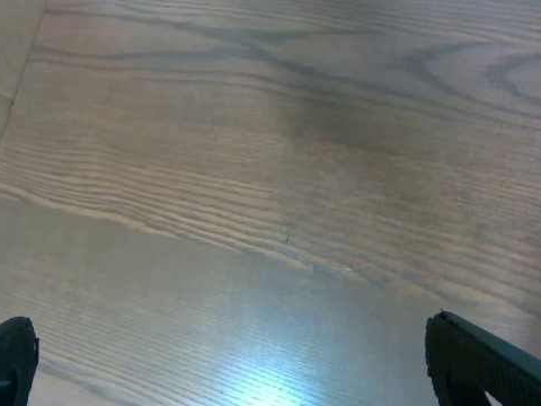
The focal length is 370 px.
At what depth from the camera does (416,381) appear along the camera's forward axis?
1.216 feet

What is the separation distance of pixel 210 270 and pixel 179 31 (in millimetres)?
319

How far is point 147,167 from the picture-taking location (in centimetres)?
45.0

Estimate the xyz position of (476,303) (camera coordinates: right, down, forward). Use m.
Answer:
(0.204, 0.101, 0.378)

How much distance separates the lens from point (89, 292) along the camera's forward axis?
0.429 m

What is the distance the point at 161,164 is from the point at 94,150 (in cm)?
9.9

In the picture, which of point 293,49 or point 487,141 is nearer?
point 487,141

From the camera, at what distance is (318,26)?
0.456 m

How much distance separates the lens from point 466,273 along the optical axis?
0.384 metres

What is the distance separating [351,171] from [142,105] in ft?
0.912

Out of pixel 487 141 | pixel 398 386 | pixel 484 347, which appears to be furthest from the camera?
pixel 487 141

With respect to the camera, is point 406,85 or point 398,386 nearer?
point 398,386

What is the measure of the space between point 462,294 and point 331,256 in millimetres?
133

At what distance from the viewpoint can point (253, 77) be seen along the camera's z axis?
45.5 cm

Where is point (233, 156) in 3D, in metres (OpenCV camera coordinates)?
(-0.045, -0.056, 0.439)

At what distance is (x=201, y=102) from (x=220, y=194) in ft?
0.405

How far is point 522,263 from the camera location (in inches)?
14.94

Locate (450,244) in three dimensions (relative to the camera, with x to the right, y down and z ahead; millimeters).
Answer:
(185, 43, 391)

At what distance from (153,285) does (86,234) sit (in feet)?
0.373

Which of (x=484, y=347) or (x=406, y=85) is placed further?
(x=406, y=85)

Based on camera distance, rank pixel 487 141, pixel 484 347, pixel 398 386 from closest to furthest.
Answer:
pixel 484 347
pixel 398 386
pixel 487 141

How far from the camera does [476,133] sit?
0.409 meters

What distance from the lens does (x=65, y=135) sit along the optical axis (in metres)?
0.475
